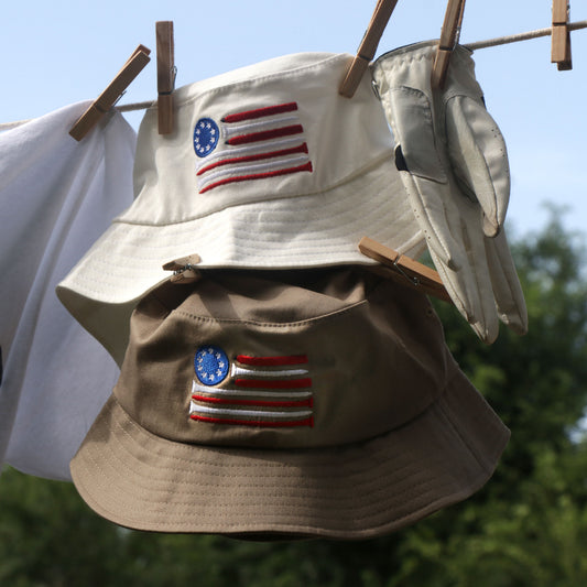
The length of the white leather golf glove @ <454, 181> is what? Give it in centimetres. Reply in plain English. Lengthwise, the white leather golf glove @ <454, 181> comes in at around 19.2 centimetres.
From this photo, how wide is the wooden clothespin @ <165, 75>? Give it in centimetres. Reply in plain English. A grasp on the wooden clothespin @ <165, 75> requires a jaw opening of about 1.2 centimetres.
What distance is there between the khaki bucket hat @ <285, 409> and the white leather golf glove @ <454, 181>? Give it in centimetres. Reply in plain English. The straight-line distance between the khaki bucket hat @ <285, 409> and the white leather golf glove @ <454, 181> is 18.3 centimetres.
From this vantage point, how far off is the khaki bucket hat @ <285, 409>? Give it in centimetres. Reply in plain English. The camera sees the khaki bucket hat @ <285, 409> at a depth of 80.3 centimetres.
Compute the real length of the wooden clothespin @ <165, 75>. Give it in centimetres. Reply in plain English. The span of the wooden clothespin @ <165, 75> along its longest direction is 8.3 centimetres.
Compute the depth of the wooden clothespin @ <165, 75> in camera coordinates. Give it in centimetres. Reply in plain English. The distance between the camera and the wooden clothespin @ <165, 75> comes out to 91.4 centimetres.
